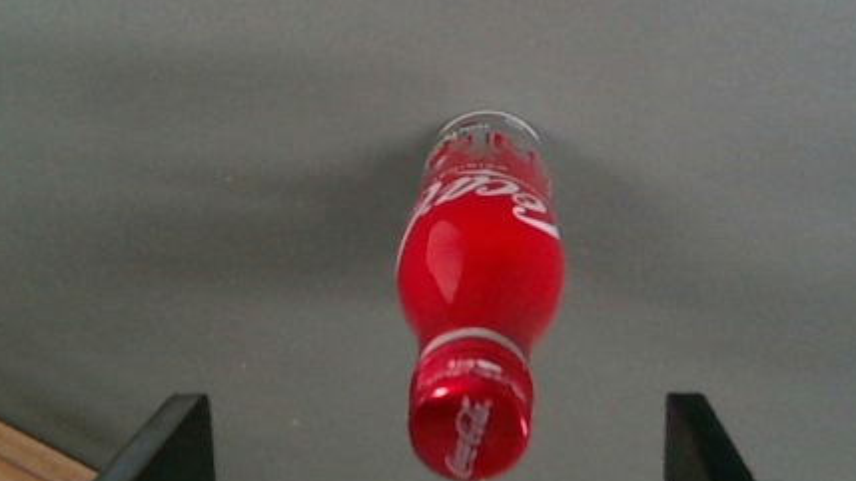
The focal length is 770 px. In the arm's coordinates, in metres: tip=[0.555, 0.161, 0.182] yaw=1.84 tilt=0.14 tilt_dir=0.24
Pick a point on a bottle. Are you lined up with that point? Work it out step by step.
Bottle: pixel (479, 254)
Spot straight below the gripper: (434, 371)
Gap right in the picture ≈ 0.010 m
Gap up in the picture ≈ 0.008 m
Picture right, in the arm's axes = (cos(yaw), sin(yaw)) = (cos(1.84), sin(1.84)) = (-0.266, 0.964)
Picture up, in the arm's axes = (-sin(yaw), cos(yaw)) = (-0.964, -0.266)
Move = gap right · picture right + gap up · picture up = 0.010 · (-0.266, 0.964) + 0.008 · (-0.964, -0.266) = (-0.010, 0.008) m
Goal = tip + move = (0.555, 0.161) + (-0.010, 0.008) = (0.545, 0.169) m
Length of the move = √((-0.010)² + 0.008²) = 0.013 m
Lined up (within 0.02 m)? 0.013 < 0.02, so yes
